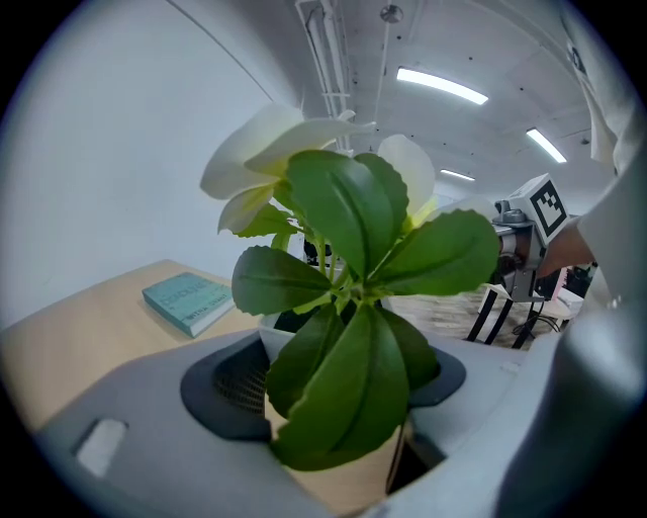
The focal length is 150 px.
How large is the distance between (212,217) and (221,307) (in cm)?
79.3

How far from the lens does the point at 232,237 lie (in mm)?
1013

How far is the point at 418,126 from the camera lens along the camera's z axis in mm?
2754

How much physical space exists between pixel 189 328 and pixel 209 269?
31.29 inches

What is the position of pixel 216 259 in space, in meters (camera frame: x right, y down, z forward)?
(-0.728, 0.017, 0.901)

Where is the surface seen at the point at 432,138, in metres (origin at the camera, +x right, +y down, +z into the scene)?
(2.577, -2.874, 2.672)

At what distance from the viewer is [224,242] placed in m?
0.956

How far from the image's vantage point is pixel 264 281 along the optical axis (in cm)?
9.0

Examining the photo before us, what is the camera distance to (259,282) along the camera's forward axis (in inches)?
3.56

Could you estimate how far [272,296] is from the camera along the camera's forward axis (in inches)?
3.53

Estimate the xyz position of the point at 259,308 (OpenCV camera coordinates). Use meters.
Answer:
(-0.042, 0.033, 0.091)

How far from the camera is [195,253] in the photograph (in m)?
0.731

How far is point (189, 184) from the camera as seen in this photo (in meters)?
0.608

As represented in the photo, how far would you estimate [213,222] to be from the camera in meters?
0.834
